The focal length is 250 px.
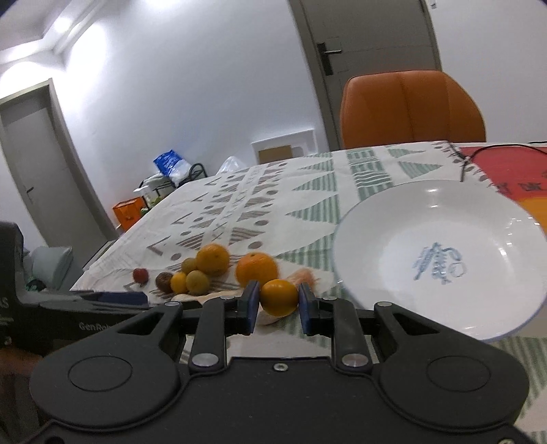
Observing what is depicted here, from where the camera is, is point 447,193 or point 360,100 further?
point 360,100

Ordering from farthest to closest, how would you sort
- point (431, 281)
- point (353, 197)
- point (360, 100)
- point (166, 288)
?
point (360, 100) > point (353, 197) > point (166, 288) > point (431, 281)

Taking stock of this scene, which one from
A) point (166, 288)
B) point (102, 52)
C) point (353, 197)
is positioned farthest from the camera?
point (102, 52)

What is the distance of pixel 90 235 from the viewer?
7.363 ft

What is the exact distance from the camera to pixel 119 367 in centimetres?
4.6

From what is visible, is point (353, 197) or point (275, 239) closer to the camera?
point (275, 239)

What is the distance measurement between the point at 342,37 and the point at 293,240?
158.2 centimetres

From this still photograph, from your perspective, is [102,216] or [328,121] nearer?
[328,121]

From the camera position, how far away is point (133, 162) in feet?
6.925

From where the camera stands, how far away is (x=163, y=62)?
1540mm

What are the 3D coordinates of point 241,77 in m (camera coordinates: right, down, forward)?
(-0.274, -1.025, 1.542)

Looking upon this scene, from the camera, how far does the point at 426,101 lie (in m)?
0.630

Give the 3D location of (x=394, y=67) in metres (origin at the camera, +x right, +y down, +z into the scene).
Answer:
(0.727, -1.010, 1.282)

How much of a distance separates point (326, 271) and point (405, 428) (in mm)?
214

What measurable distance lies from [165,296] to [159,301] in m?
0.010

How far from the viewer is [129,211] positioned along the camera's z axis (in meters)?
2.256

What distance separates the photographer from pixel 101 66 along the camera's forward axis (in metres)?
1.587

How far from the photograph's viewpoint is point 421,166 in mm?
370

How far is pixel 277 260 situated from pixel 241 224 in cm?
10.6

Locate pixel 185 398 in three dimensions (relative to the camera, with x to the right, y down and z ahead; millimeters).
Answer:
(-20, 37, 42)

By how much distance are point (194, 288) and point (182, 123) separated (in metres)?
1.924

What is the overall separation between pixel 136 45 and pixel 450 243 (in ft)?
7.840

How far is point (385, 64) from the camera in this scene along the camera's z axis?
4.225 feet
